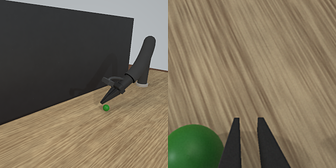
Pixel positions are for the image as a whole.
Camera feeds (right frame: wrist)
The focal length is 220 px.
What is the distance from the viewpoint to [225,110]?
140 millimetres

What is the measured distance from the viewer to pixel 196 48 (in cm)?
15.3

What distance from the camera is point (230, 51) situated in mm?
155

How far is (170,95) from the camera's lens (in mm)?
139

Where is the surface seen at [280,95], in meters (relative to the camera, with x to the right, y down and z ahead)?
(0.019, 0.008, 0.149)

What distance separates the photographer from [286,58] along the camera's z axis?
159mm

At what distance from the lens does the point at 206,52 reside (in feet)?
0.502

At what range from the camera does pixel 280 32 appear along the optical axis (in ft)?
0.545

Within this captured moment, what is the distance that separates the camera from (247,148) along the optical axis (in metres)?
0.134

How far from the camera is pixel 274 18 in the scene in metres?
0.170
